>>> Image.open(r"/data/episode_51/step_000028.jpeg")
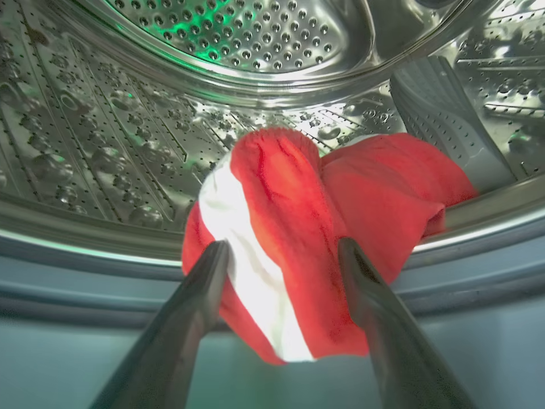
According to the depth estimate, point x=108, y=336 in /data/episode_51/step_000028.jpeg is 14.9 centimeters from the camera.
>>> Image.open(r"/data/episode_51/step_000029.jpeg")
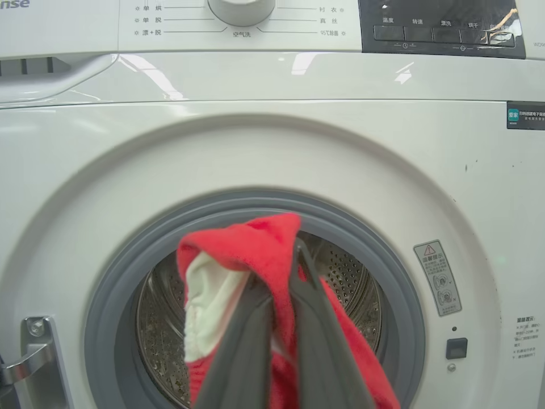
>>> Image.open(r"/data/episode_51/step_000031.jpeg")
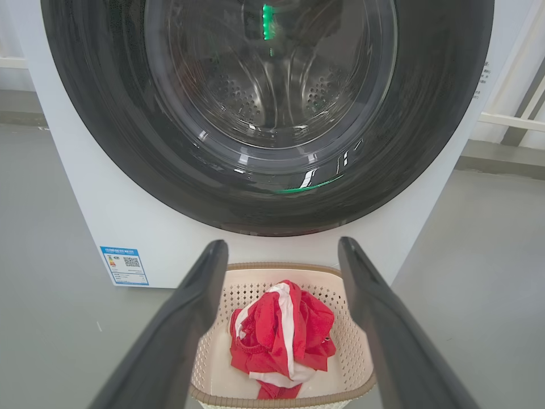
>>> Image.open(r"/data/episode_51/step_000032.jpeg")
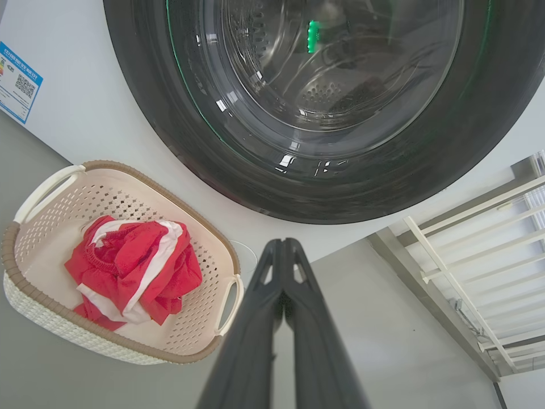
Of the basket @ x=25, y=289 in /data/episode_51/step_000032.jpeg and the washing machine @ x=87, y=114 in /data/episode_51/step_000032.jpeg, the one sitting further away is the washing machine.
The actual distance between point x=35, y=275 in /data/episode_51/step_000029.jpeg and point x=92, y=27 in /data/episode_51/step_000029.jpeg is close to 21.6 centimeters.
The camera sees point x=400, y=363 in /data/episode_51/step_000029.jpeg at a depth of 26.5 centimeters.
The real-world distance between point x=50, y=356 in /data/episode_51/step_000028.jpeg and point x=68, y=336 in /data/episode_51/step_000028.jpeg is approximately 1.1 centimeters.
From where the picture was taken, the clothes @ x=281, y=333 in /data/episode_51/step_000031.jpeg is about 40.1 centimeters away.
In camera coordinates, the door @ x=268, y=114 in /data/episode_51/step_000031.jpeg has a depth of 42.2 centimeters.
